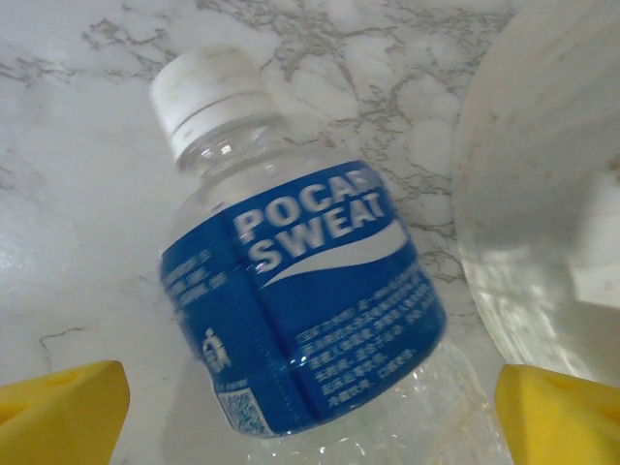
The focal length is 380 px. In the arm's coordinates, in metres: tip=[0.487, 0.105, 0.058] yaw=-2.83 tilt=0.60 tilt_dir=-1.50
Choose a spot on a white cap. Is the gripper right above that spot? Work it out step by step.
White cap: pixel (211, 87)
Going straight down, the gripper lands at: (312, 382)
Gap right in the image ≈ -0.032 m
Gap up in the image ≈ 0.095 m
Image right, in the arm's axes = (cos(yaw), sin(yaw)) = (cos(-2.83), sin(-2.83)) = (-0.952, -0.307)
Image up, in the arm's axes = (-sin(yaw), cos(yaw)) = (0.307, -0.952)
Move = gap right · image right + gap up · image up = -0.032 · (-0.952, -0.307) + 0.095 · (0.307, -0.952) = (0.060, -0.081) m
Goal = tip + move = (0.487, 0.105) + (0.060, -0.081) = (0.547, 0.024) m
Length of the move = √(0.060² + (-0.081)²) = 0.101 m
Lined up (within 0.02 m)? 0.101 ≥ 0.02, so no
